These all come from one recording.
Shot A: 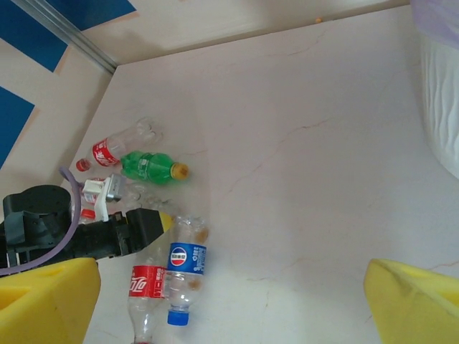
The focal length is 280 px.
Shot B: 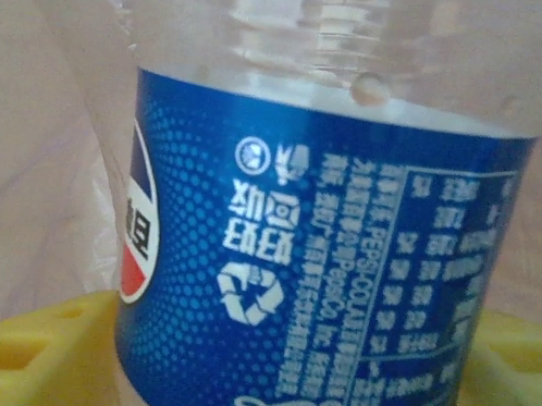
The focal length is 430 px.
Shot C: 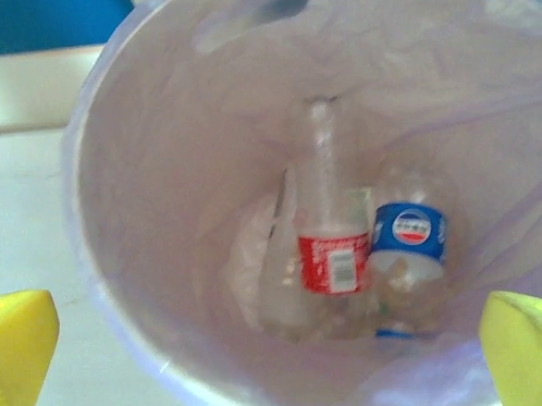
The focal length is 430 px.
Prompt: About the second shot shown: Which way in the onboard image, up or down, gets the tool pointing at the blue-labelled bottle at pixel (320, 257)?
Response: Up, in the camera frame.

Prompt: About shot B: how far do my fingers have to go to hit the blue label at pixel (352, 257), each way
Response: To get to the blue label at pixel (352, 257): 1.1 centimetres to the right, 3.6 centimetres up and 2.5 centimetres back.

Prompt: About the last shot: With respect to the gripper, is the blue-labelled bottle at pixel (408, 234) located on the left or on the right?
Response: Hmm, right.

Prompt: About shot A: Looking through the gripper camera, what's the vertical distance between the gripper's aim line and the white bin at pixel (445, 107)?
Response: Target offset 0.7 centimetres up.

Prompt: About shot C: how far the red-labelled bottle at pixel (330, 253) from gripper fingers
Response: About 26.1 centimetres from the red-labelled bottle at pixel (330, 253).

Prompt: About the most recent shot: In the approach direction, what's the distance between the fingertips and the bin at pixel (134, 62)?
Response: Around 18.1 centimetres to go.

